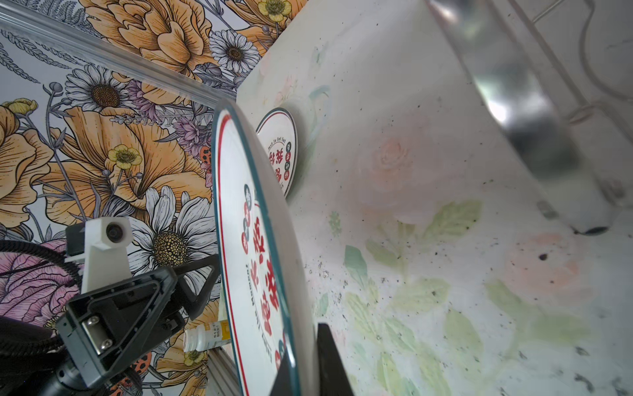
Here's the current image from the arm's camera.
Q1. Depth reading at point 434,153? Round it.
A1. The camera is 8 inches from point 434,153.

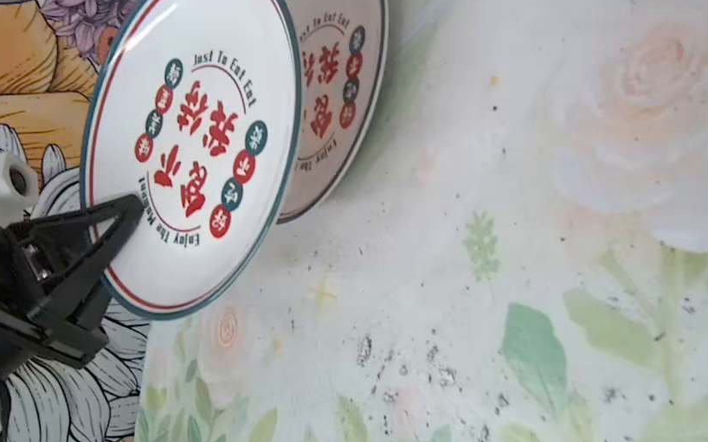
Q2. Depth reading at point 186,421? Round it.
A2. The camera is 21 inches from point 186,421.

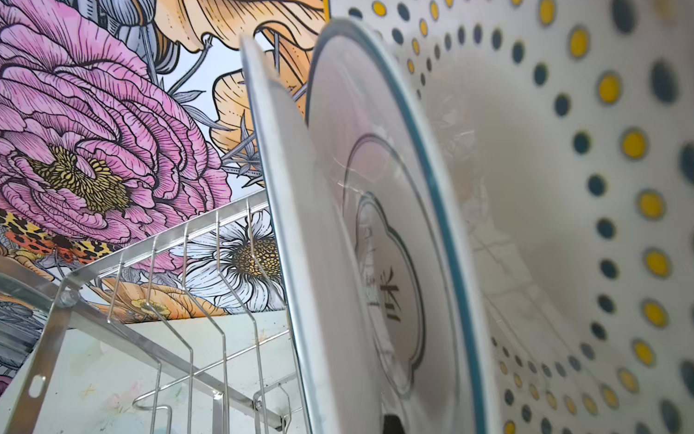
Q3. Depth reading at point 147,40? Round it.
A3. The camera is 12 inches from point 147,40.

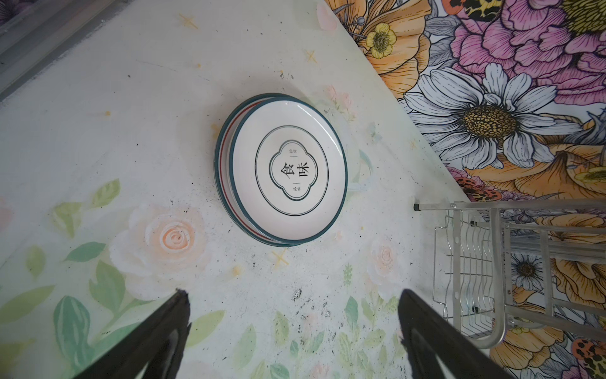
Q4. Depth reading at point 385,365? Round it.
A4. The camera is 16 inches from point 385,365.

